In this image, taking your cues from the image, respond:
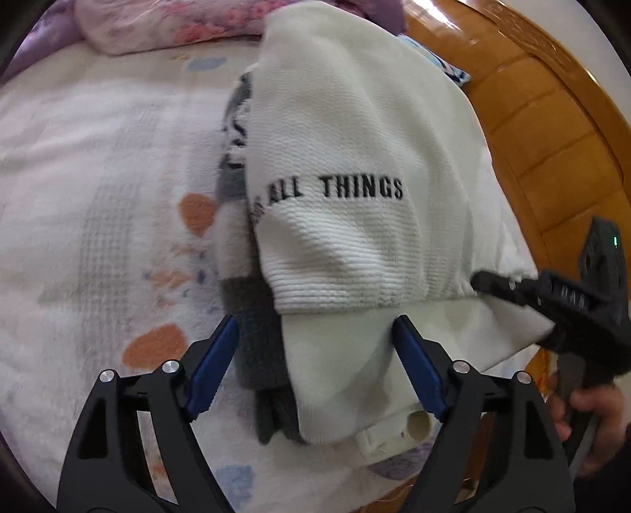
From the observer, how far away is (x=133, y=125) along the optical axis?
0.648 ft

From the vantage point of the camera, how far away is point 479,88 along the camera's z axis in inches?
21.77

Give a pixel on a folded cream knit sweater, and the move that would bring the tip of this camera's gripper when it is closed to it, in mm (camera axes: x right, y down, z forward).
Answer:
(355, 157), offset (18, -80, -27)

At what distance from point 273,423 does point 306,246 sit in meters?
0.160

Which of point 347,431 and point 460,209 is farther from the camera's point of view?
point 460,209

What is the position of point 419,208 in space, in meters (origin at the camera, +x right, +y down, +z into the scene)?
(0.058, -0.026, 0.124)

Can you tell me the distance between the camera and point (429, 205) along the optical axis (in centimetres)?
12.8

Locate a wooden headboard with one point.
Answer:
(552,118)

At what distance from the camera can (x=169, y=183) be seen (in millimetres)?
198

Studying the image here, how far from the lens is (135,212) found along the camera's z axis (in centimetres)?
17.5

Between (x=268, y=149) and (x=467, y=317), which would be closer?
(x=268, y=149)

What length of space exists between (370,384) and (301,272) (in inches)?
2.42

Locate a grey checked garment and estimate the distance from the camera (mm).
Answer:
[256, 355], 136 mm

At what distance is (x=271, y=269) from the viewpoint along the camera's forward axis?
10.4 centimetres

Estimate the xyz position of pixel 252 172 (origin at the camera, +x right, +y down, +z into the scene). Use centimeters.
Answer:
(-3.3, -4.3, 11.8)

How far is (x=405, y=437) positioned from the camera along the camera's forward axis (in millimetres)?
131

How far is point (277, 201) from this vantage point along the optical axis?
0.104 metres

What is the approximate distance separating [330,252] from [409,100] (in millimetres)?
123

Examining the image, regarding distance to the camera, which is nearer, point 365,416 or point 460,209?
point 365,416

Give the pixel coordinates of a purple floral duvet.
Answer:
[165, 28]

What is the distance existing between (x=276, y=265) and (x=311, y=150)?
5.5 centimetres
